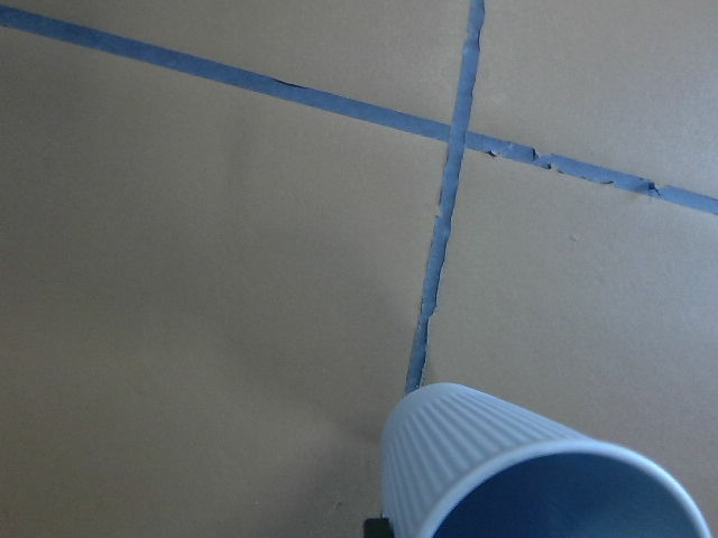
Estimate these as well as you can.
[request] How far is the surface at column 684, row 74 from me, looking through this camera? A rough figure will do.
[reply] 33cm.
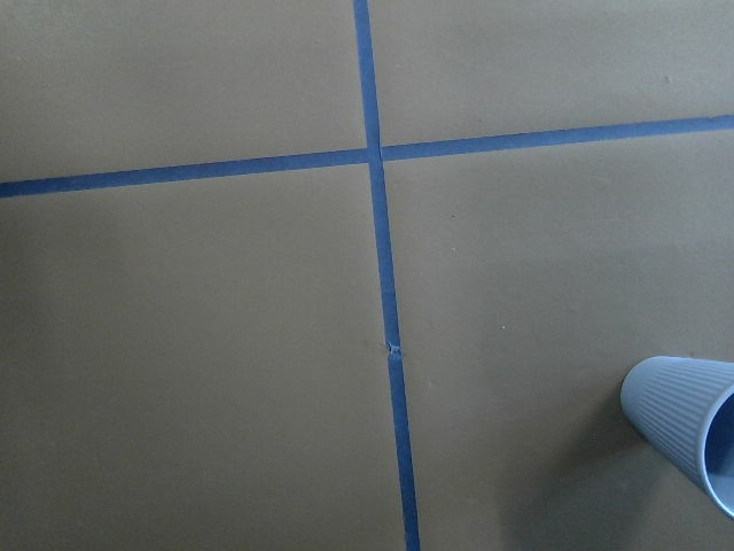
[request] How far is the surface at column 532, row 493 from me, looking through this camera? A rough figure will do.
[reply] 37cm.
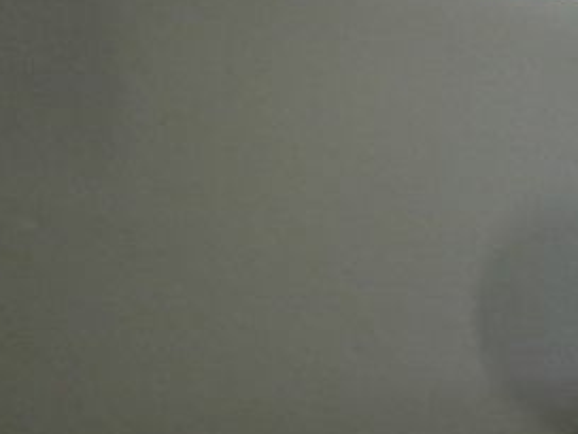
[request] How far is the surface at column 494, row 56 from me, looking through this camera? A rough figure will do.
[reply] 40cm.
